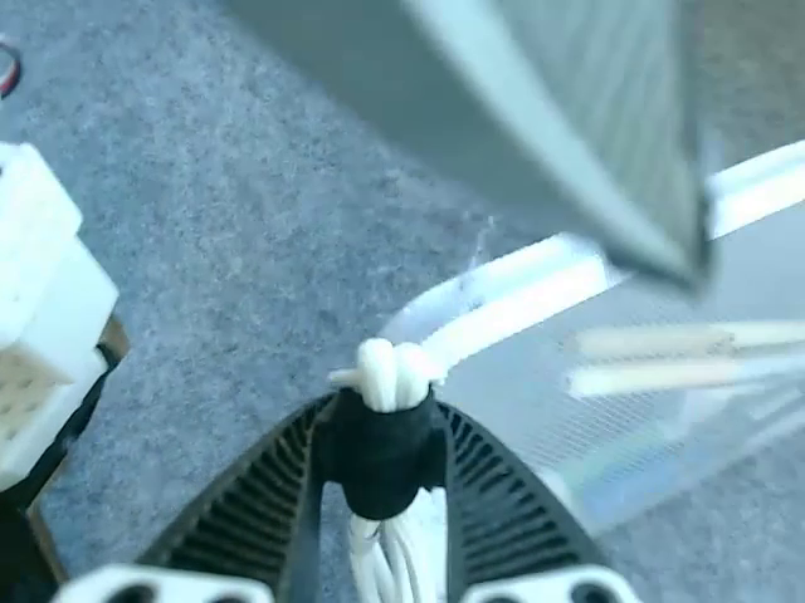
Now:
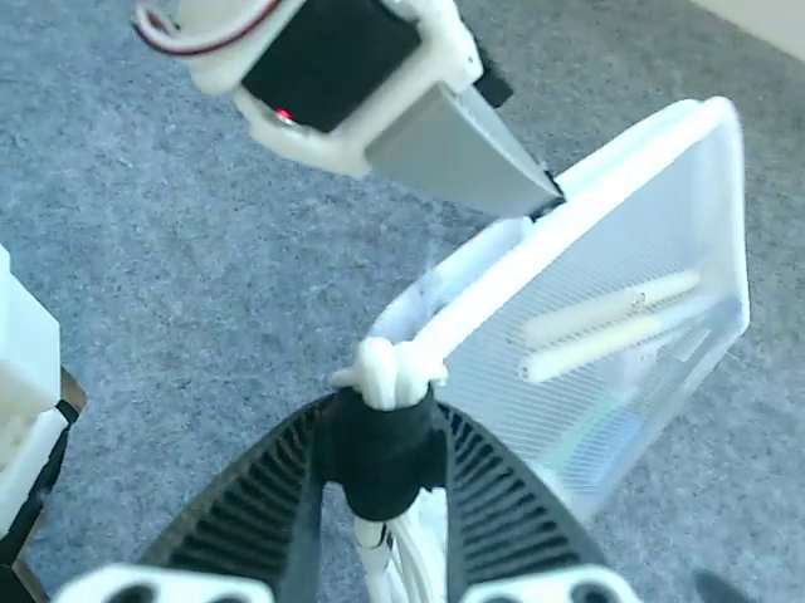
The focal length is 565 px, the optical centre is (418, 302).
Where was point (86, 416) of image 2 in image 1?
[125, 365]
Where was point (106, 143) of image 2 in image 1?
[193, 75]
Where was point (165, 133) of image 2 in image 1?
[254, 74]
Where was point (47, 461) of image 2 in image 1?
[79, 404]
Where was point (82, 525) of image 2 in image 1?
[103, 482]
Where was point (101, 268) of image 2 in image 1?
[166, 208]
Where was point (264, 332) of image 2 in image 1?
[322, 307]
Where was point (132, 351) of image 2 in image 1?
[184, 303]
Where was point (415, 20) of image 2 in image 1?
out of view
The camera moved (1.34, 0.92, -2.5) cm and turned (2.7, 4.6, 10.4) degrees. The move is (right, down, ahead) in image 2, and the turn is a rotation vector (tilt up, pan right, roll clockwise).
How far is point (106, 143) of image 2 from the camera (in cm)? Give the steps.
Match in image 1: (193, 75)
Lens distortion: small
With the camera's turn undone = (193, 75) rotated by (-2.7, -4.6, -10.4) degrees = (107, 146)
Disparity in y = 146 − 143 = 3 px, too small to triangulate
Estimated depth ≈ 31.8 cm
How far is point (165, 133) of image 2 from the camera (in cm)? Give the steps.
Match in image 1: (254, 74)
Lens distortion: small
With the camera's turn undone = (254, 74) rotated by (-2.7, -4.6, -10.4) degrees = (170, 136)
Disparity in x = 170 − 165 = 5 px, too small to triangulate
Estimated depth ≈ 32.7 cm
